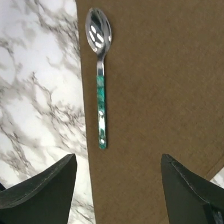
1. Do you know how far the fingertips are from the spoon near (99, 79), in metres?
Approx. 0.22 meters.
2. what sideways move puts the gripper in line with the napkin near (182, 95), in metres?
Right by 0.09 meters.
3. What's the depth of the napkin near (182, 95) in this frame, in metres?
Approx. 0.32 meters.
